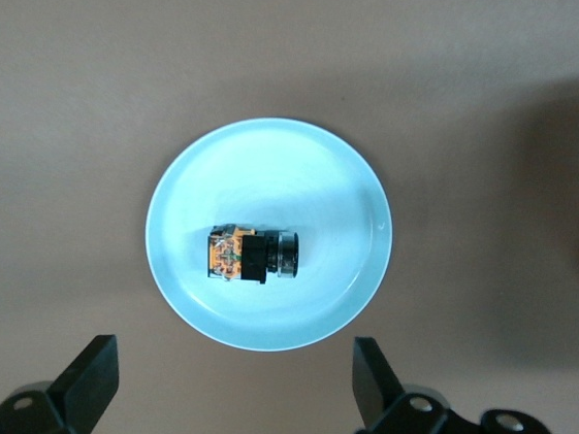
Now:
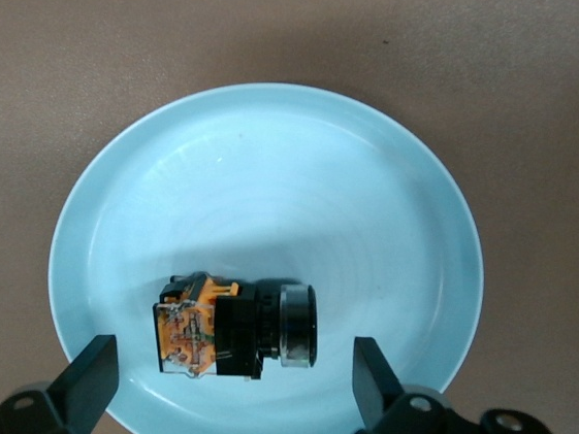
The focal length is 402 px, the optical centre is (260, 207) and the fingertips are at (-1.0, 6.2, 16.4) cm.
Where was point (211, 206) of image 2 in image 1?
[240, 184]
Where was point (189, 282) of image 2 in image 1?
[226, 228]
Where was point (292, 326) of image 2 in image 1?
[285, 253]
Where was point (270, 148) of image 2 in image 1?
[276, 153]
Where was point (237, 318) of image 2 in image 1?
[255, 245]
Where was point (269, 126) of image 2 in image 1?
[276, 141]
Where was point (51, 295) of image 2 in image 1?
[147, 232]
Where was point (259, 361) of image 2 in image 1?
[265, 273]
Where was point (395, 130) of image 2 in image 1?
[346, 148]
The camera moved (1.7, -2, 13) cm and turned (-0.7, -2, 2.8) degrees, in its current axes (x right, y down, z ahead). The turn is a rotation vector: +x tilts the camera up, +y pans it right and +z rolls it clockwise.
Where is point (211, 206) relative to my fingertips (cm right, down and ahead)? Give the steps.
In image 1: (240, 184)
Lens distortion: small
With the camera's turn undone = (240, 184) rotated by (0.7, 2, -2.8) degrees = (253, 180)
Shift in x = 253 - 211 = 42 px
Pixels from centre = 253 - 260 = -7 px
Depth = (focal length * move right - pixels from centre * move ahead) / shift = (402 * 1.7 - (-7) * 13) / 42 = (683.4 - (-91)) / 42 = 774.4 / 42 = 18.4 cm
Right of the camera = (x - centre x) * depth / focal length = (211 - 260) * 18.4 / 402 = -2.2 cm
Down from the camera = (y - centre y) * depth / focal length = (206 - 207) * 18.4 / 402 = 0.0 cm
From the fingertips = (right, down, depth) - fingertips = (-2.2, 0.0, 18.4) - (-1.0, 6.2, 16.4) = (-1.2, -6.2, 2.0) cm
Is that point where the fingertips would close? no
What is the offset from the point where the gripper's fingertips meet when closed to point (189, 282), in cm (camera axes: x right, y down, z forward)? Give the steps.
In image 1: (226, 228)
Lens distortion: small
With the camera's turn undone = (226, 228) rotated by (0.7, 2, -2.8) degrees = (241, 224)
Shift in y = 224 - 282 = -58 px
Pixels from centre = 224 - 207 = 17 px
Depth = (focal length * move down - pixels from centre * move ahead) / shift = (402 * (-2) - 17 * 13) / (-58) = (-804 - 221) / (-58) = -1025 / (-58) = 17.7 cm
Right of the camera = (x - centre x) * depth / focal length = (189 - 260) * 17.7 / 402 = -3.1 cm
Down from the camera = (y - centre y) * depth / focal length = (282 - 207) * 17.7 / 402 = 3.3 cm
From the fingertips = (right, down, depth) - fingertips = (-3.1, 3.3, 17.7) - (-1.0, 6.2, 16.4) = (-2.1, -2.9, 1.3) cm
Is that point where the fingertips would close? no
